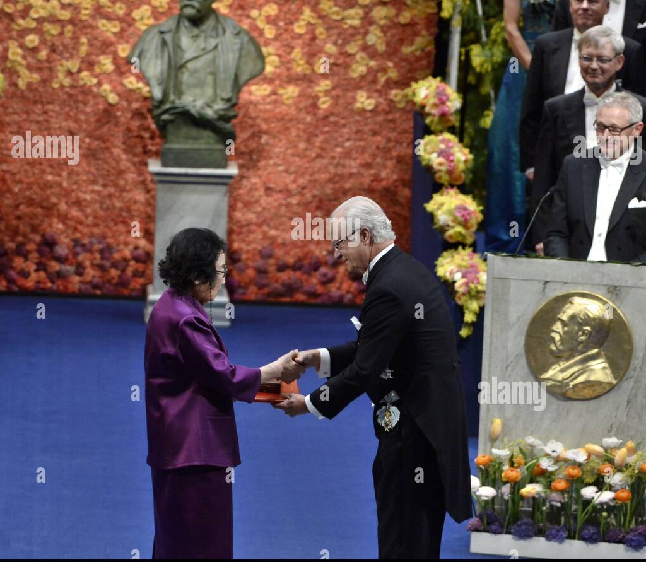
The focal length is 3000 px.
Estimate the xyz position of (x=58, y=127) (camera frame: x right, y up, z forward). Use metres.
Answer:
(-1.87, 1.09, 21.20)

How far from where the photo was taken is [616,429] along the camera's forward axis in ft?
38.8

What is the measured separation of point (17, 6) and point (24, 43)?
0.91 feet

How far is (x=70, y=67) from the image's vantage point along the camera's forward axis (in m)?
21.1

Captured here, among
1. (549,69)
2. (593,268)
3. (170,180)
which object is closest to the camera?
(593,268)

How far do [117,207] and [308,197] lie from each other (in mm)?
1378

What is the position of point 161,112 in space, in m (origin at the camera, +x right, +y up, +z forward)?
(-1.08, 1.12, 19.94)

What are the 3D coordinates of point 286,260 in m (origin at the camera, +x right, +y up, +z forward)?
(-0.26, 0.14, 21.52)

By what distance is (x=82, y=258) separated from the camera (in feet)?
69.8

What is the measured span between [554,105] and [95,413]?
3.30 meters

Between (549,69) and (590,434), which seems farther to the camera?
(549,69)

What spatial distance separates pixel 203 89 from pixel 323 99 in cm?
158

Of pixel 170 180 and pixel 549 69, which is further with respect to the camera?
pixel 170 180

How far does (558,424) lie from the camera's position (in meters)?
12.0

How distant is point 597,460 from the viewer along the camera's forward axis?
1182cm

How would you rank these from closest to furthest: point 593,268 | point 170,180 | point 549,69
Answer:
point 593,268
point 549,69
point 170,180

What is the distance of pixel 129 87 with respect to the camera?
2114 centimetres

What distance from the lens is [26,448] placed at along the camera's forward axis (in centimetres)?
1419

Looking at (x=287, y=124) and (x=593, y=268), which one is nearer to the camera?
(x=593, y=268)

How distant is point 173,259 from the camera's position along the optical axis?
29.5ft

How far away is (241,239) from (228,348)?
11.4ft

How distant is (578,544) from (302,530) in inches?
47.0

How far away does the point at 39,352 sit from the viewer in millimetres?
17583
